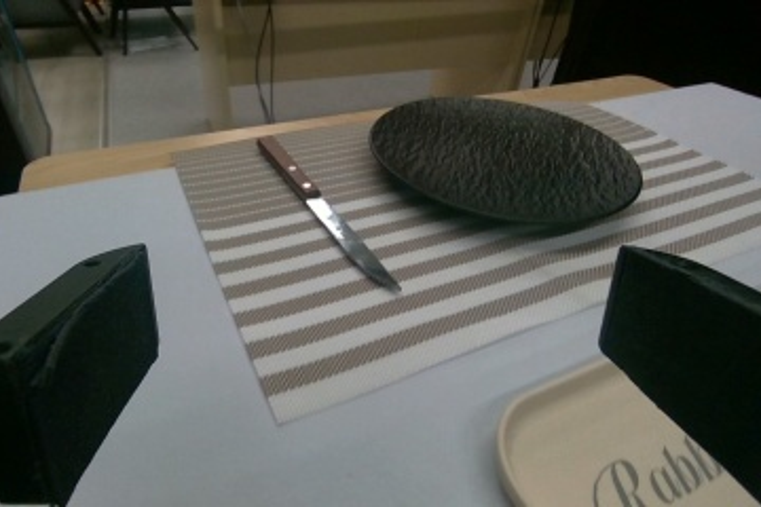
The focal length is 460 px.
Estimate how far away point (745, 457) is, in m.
0.068
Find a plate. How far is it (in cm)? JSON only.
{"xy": [504, 157], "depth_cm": 38.4}
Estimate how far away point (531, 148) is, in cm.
39.2
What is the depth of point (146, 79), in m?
2.440
